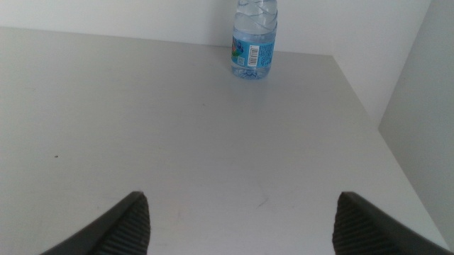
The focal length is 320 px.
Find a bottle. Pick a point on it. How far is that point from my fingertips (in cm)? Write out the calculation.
Where the fingertips would meet: at (244, 212), depth ≈ 11.9 cm
Bottle: at (253, 42), depth ≈ 47.9 cm
Ahead = object depth − fingertip depth = 47.9 − 11.9 = 36.0 cm
Right of the fingertips ≈ 3.4 cm
Down from the fingertips ≈ -15.7 cm
Distance = √(ahead² + right² + down²) = √(36.0² + 3.4² + (-15.7)²) = 39.4 cm
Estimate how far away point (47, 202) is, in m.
0.294
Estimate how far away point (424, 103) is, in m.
0.578
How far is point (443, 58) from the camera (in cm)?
53.8
